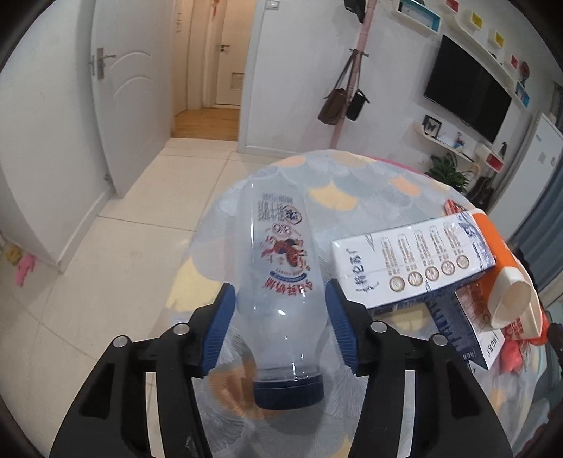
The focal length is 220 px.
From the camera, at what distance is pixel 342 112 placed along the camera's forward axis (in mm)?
1167

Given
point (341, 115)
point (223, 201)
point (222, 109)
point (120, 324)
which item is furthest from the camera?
point (222, 109)

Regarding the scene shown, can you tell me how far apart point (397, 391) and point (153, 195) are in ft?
4.829

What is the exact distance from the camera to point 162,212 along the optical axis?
1.124 metres

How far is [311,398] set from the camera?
3.39 inches

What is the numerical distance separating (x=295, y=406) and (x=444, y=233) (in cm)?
15.3

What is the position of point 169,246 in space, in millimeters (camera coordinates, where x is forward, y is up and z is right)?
(987, -67, -563)

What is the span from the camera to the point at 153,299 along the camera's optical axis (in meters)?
0.788

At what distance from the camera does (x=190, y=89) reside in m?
2.251

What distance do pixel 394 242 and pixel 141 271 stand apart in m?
1.048

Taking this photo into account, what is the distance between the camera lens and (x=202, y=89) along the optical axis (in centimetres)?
232.1

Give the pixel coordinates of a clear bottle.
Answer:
[282, 275]

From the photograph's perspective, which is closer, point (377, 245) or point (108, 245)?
point (377, 245)

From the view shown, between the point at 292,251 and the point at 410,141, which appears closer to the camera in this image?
the point at 292,251

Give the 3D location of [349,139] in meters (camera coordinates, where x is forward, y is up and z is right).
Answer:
(1.566, 0.746, 0.545)

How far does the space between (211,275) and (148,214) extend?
3.912ft

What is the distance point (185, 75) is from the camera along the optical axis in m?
2.070

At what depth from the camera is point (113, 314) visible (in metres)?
0.685
